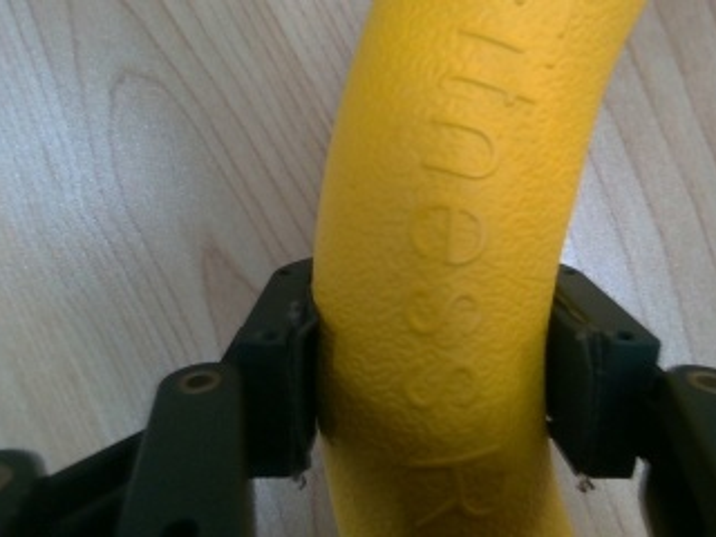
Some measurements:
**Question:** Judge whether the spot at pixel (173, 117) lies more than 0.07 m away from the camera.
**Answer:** Yes.

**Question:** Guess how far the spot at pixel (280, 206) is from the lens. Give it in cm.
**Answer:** 10.9 cm.

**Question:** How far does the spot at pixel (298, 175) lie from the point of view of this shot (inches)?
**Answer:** 4.3 in.

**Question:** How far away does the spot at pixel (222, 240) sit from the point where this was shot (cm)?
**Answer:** 11.1 cm.

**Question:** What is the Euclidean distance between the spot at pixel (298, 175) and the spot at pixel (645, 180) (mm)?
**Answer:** 76 mm.

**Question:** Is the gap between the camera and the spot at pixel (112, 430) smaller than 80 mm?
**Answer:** No.

